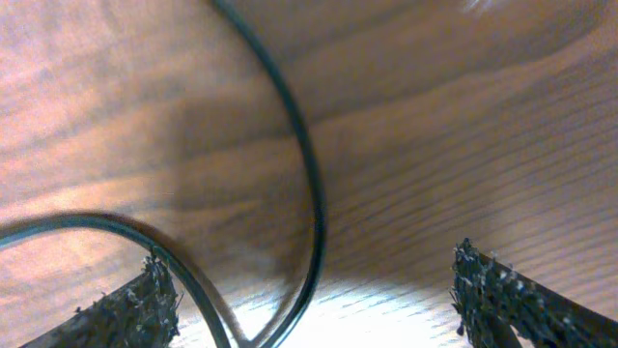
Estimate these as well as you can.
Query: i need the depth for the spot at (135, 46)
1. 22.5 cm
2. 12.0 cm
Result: 2
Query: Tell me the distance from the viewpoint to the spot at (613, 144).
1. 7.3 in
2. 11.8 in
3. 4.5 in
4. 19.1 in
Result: 3
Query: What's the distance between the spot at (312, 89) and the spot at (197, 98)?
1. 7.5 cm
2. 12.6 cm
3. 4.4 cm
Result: 3
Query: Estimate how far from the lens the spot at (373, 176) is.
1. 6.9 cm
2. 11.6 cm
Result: 2
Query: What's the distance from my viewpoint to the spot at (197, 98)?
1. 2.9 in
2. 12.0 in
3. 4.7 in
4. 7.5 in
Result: 3
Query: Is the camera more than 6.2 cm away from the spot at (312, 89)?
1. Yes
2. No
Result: 1
